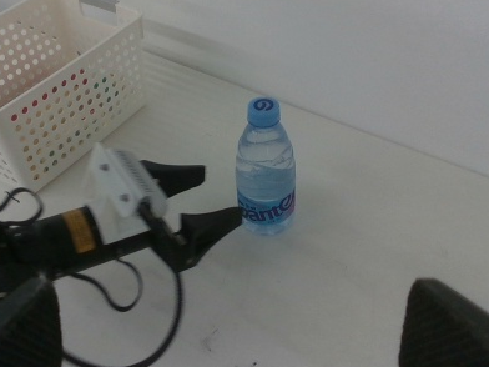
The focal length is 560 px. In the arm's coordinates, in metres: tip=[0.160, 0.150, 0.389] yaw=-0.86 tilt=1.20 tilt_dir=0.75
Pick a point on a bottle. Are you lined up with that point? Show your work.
Bottle: pixel (266, 157)
Going straight down, the gripper lands: below the picture
Offset right in the picture ≈ 0.035 m
Offset up in the picture ≈ 0.356 m
Picture right, in the arm's axes = (cos(yaw), sin(yaw)) = (cos(-0.86), sin(-0.86)) = (0.652, -0.758)
Picture up, in the arm's axes = (-sin(yaw), cos(yaw)) = (0.758, 0.652)
Move = offset right × picture right + offset up × picture up = 0.035 × (0.652, -0.758) + 0.356 × (0.758, 0.652) = (0.293, 0.206) m
New position = tip + move = (0.160, 0.150) + (0.293, 0.206) = (0.453, 0.356) m
Length of the move = √(0.293² + 0.206²) = 0.358 m
Lined up (within 0.02 m)? 0.358 ≥ 0.02, so no
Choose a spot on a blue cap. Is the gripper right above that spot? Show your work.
Blue cap: pixel (263, 107)
Going straight down, the gripper lands: below the picture
Offset right in the picture ≈ 0.033 m
Offset up in the picture ≈ 0.363 m
Picture right, in the arm's axes = (cos(yaw), sin(yaw)) = (cos(-0.86), sin(-0.86)) = (0.652, -0.758)
Picture up, in the arm's axes = (-sin(yaw), cos(yaw)) = (0.758, 0.652)
Move = offset right × picture right + offset up × picture up = 0.033 × (0.652, -0.758) + 0.363 × (0.758, 0.652) = (0.297, 0.212) m
New position = tip + move = (0.160, 0.150) + (0.297, 0.212) = (0.457, 0.362) m
Length of the move = √(0.297² + 0.212²) = 0.365 m
Lined up (within 0.02 m)? 0.365 ≥ 0.02, so no
